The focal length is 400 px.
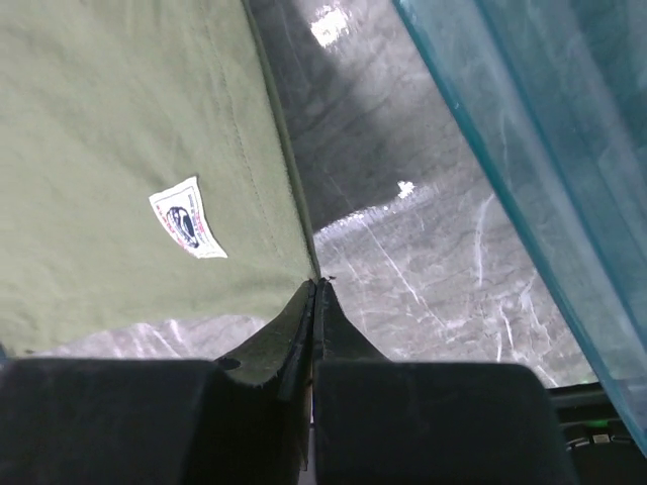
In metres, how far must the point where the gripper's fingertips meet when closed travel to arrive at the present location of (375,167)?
0.069

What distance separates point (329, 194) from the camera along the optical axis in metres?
0.201

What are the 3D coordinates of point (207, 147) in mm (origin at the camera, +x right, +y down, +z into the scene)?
(-66, -50, 213)

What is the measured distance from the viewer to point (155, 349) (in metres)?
0.324

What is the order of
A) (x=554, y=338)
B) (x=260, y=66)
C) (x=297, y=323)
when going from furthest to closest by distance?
(x=554, y=338), (x=260, y=66), (x=297, y=323)

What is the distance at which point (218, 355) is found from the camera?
29.9cm

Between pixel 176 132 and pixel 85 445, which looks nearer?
pixel 85 445

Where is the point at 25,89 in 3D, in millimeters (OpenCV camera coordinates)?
(-182, -90, 234)

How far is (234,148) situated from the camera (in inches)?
8.15

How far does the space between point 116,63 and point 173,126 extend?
4.2 cm

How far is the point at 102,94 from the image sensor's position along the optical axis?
0.219 metres

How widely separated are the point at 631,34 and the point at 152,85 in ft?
0.680

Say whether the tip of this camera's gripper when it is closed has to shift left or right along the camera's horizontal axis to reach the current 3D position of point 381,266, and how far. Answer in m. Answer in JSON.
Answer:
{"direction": "right", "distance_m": 0.032}

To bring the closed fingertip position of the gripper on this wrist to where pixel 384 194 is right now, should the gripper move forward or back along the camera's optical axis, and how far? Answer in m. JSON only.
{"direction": "forward", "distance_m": 0.042}

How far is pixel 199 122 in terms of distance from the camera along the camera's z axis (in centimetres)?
20.7

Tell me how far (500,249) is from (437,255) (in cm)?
3.0

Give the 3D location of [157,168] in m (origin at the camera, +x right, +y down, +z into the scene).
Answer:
(-0.102, -0.042, 0.232)

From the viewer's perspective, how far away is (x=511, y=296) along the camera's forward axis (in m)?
0.198

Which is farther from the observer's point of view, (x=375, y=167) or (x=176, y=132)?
(x=176, y=132)

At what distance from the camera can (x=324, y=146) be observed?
7.43 inches

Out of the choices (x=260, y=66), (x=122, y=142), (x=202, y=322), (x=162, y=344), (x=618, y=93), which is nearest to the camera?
(x=618, y=93)

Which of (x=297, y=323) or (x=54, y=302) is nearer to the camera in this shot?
(x=297, y=323)

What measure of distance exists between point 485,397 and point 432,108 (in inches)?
6.01

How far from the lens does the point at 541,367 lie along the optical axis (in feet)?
0.702

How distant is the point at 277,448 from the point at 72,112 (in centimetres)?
24.8

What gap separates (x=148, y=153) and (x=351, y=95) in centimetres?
12.8

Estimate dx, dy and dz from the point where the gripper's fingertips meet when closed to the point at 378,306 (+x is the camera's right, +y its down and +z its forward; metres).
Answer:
(0.032, 0.019, 0.079)
